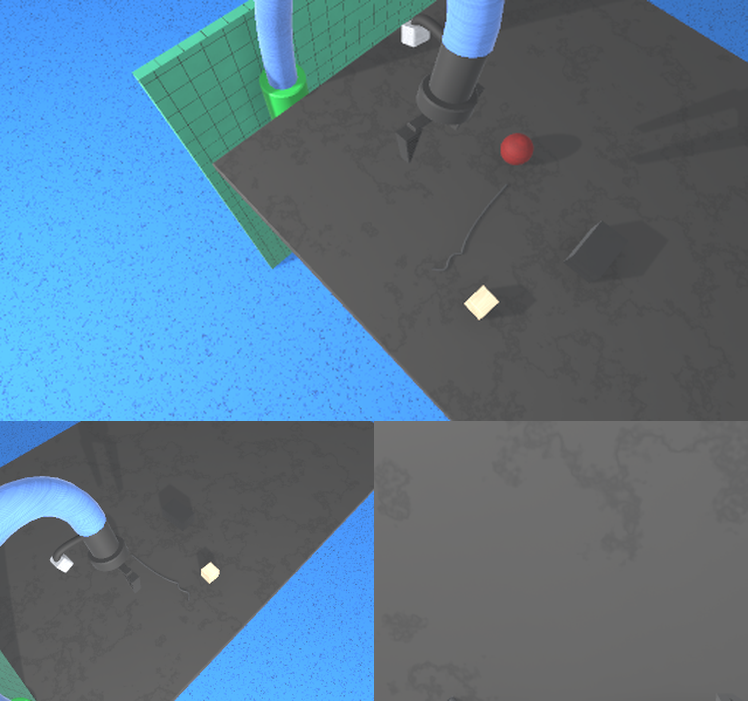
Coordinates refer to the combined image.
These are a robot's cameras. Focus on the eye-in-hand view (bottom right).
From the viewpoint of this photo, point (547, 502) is 0.29 m away.
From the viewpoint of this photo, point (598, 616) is 0.31 m away.
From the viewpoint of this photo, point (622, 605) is 0.30 m away.
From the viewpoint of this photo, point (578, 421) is 0.28 m away.
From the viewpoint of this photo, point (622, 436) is 0.27 m away.
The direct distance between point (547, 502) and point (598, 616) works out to 0.07 m.
